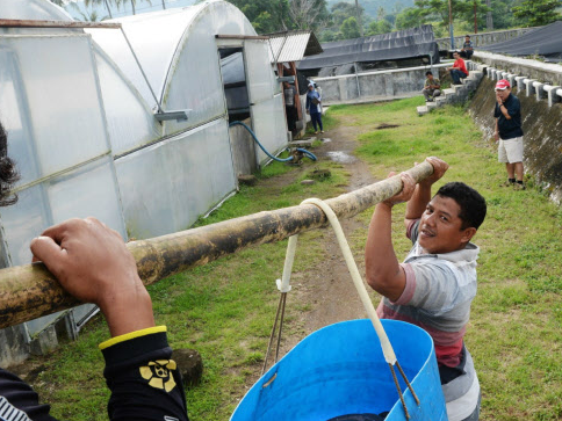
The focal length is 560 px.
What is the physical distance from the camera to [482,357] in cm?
453

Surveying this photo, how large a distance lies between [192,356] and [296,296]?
1.91 meters

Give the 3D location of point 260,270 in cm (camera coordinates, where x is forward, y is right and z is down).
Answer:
(710, -26, 77)

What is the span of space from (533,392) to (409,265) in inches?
95.7

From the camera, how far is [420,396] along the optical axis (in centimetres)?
168

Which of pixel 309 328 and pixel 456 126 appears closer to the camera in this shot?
pixel 309 328

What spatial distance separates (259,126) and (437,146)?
422 cm

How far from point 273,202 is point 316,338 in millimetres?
8065

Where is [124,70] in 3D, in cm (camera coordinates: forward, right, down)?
(852, -236, -212)

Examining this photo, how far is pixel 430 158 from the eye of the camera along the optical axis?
2.80 m

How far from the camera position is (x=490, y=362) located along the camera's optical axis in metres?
4.45

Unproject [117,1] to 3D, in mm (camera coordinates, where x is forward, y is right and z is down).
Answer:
(58206, -16806, -21531)

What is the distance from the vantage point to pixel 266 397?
207 centimetres

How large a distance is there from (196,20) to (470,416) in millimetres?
8656

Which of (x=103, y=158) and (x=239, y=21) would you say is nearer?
(x=103, y=158)

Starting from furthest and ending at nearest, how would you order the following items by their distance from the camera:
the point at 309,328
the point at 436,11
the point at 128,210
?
1. the point at 436,11
2. the point at 128,210
3. the point at 309,328

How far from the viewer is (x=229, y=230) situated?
141cm

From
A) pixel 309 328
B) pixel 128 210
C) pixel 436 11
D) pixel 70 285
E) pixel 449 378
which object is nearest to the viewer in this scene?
pixel 70 285

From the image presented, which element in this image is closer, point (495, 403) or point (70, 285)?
point (70, 285)

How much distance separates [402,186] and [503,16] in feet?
163

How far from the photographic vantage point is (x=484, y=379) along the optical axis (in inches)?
167

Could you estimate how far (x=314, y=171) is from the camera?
12.4 meters

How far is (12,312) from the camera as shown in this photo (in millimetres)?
969
